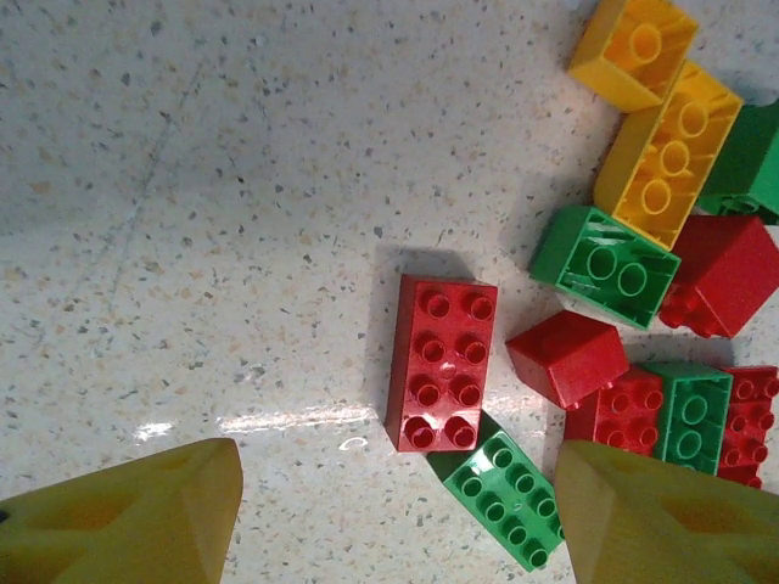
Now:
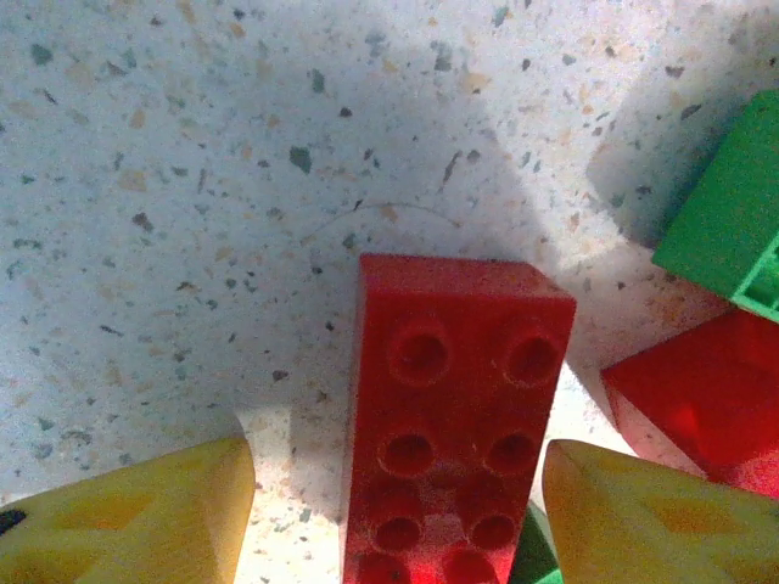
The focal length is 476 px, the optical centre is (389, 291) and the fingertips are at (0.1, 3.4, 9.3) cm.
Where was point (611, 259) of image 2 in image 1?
[513, 278]
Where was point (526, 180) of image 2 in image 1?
[473, 242]
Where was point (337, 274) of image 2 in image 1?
[391, 284]
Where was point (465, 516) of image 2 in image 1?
[456, 391]
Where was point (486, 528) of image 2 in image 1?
[467, 393]
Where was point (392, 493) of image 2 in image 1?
[424, 378]
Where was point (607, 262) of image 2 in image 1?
[511, 279]
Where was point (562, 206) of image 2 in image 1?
[489, 253]
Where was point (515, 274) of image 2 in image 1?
[471, 281]
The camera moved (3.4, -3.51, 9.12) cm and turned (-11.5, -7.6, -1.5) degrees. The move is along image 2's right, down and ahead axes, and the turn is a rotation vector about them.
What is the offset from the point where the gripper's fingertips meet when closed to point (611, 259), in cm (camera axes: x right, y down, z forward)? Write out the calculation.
In image 1: (513, 278)
Lens distortion: small
With the camera's turn undone = (513, 278) rotated by (11.5, 7.6, 1.5) degrees = (589, 182)
Disparity in y = 182 − 259 = -77 px
Pixels from centre = 182 − 291 = -109 px
Depth = (focal length × move down − pixels from centre × move ahead) ÷ disparity = (476 × (-3.51) − (-109) × 9.12) ÷ (-77) = (-1670.76 − (-994.08)) ÷ (-77) = -676.68 ÷ (-77) = 8.8 cm
Right of the camera = (x − centre x) × depth ÷ focal length = (611 − 389) × 8.8 ÷ 476 = 4.1 cm
Down from the camera = (y − centre y) × depth ÷ focal length = (259 − 291) × 8.8 ÷ 476 = -0.6 cm
From the fingertips = (right, down, depth) − fingertips = (4.1, -0.6, 8.8) − (0.1, 3.4, 9.3) = (4.0, -4.0, -0.5) cm
If I closed now, would that point be between the fingertips? no
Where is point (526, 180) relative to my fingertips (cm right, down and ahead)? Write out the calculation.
In image 1: (473, 242)
Lens distortion: small
With the camera's turn undone = (473, 242) rotated by (11.5, 7.6, 1.5) degrees = (548, 142)
Disparity in y = 142 − 180 = -38 px
Pixels from centre = 142 − 291 = -149 px
Depth = (focal length × move down − pixels from centre × move ahead) ÷ disparity = (476 × (-3.51) − (-149) × 9.12) ÷ (-38) = (-1670.76 − (-1358.88)) ÷ (-38) = -311.88 ÷ (-38) = 8.2 cm
Right of the camera = (x − centre x) × depth ÷ focal length = (526 − 389) × 8.2 ÷ 476 = 2.4 cm
Down from the camera = (y − centre y) × depth ÷ focal length = (180 − 291) × 8.2 ÷ 476 = -1.9 cm
From the fingertips = (right, down, depth) − fingertips = (2.4, -1.9, 8.2) − (0.1, 3.4, 9.3) = (2.3, -5.3, -1.1) cm
If I closed now, would that point be between the fingertips? no
